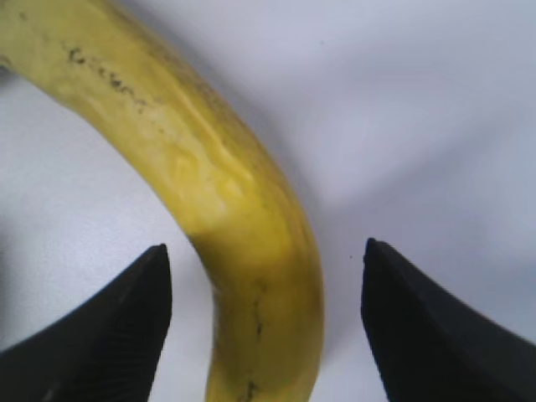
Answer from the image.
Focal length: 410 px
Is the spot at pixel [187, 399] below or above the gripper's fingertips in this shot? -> below
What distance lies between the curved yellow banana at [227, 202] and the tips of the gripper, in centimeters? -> 2.7 centimeters
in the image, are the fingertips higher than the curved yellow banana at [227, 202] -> no
